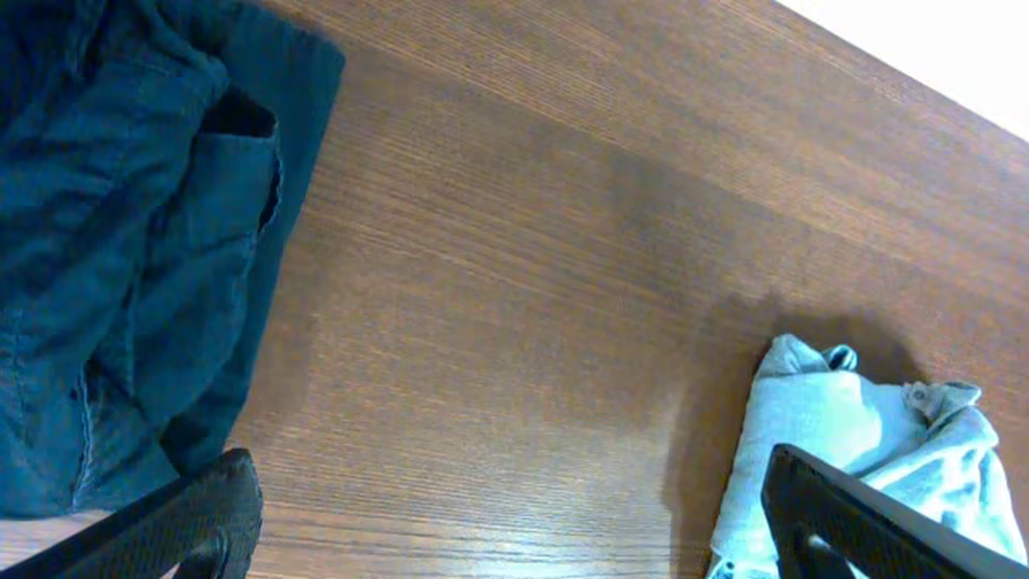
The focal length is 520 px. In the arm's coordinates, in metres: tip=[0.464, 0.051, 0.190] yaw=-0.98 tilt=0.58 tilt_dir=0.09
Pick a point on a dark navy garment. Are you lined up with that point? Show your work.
Dark navy garment: pixel (169, 95)
Where the gripper would land: (402, 367)
Gap right in the image ≈ -0.090 m
Gap up in the image ≈ 0.104 m
Image right, in the arm's axes = (cos(yaw), sin(yaw)) = (cos(-0.98), sin(-0.98)) = (0.557, -0.830)
Image up, in the arm's axes = (-sin(yaw), cos(yaw)) = (0.830, 0.557)
Move = gap right * image right + gap up * image up = -0.090 * (0.557, -0.830) + 0.104 * (0.830, 0.557) = (0.036, 0.133) m
New position = tip + move = (0.464, 0.051) + (0.036, 0.133) = (0.500, 0.184) m
Length of the move = sqrt(0.036^2 + 0.133^2) = 0.138 m
Lined up (within 0.02 m)? 0.138 >= 0.02, so no
